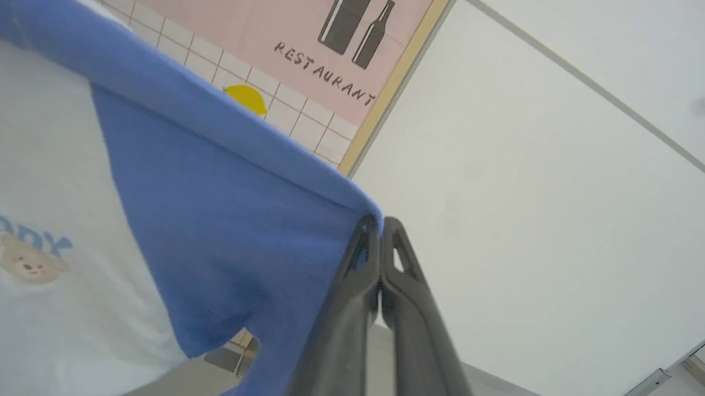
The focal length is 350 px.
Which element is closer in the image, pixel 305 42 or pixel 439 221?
pixel 305 42

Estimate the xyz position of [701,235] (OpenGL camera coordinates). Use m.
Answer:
(0.914, -0.100, -0.836)

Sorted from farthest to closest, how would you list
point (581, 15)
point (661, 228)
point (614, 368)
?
point (614, 368), point (661, 228), point (581, 15)

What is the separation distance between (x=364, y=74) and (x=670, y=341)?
122.2 centimetres

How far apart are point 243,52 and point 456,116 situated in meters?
0.45

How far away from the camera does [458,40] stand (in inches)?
26.80

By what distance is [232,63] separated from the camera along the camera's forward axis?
0.55 metres

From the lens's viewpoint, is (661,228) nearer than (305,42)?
No

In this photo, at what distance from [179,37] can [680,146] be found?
3.461 ft

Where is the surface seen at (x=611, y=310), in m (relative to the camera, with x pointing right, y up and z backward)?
(0.737, -0.321, -0.941)

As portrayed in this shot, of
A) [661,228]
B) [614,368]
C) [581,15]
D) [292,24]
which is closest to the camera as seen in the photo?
[292,24]

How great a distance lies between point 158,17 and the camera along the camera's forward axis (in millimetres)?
527

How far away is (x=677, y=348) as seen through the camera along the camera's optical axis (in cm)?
99.2

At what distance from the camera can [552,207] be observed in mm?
824

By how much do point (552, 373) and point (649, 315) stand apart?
0.33 m

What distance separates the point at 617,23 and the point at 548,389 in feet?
3.49

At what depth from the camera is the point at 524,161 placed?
0.78 metres

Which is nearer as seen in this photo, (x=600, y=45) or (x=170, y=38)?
(x=170, y=38)

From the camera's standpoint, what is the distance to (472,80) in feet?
2.34

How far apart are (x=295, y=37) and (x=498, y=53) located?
418mm

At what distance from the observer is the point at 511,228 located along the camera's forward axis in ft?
2.80

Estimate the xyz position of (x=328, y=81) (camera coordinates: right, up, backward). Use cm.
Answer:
(-3.7, 18.9, -55.9)

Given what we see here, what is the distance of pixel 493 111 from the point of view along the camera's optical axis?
738 millimetres
